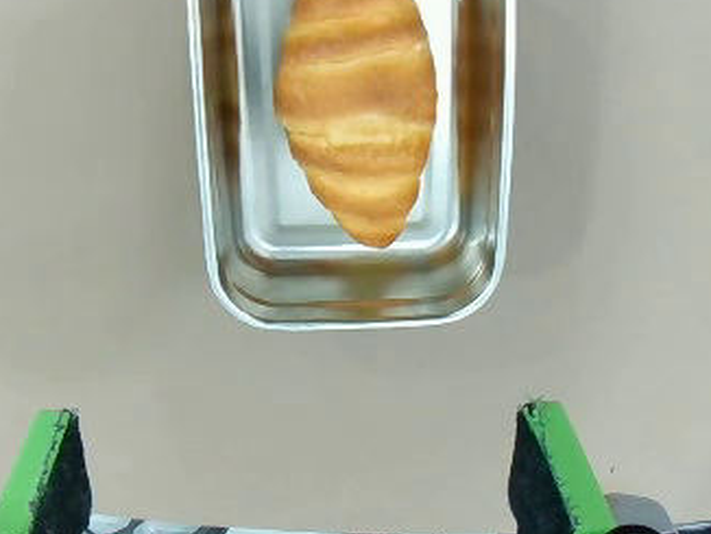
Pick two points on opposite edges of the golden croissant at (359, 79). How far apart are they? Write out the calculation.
True span ≈ 6.5 cm
Endpoints: (279, 65), (434, 92)
Span in the image = √((434 - 279)² + (92 - 65)²) = 157 px
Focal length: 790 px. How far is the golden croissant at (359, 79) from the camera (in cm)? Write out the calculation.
Distance = focal length · true span / span in the image = 790 · 6.5 / 157 = 32.7 cm
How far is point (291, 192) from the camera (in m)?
0.379
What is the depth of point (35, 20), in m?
0.355
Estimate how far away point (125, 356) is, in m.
0.415
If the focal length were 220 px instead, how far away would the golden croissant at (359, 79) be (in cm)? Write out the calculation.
Distance = focal length · true span / span in the image = 220 · 6.5 / 157 = 9.1 cm
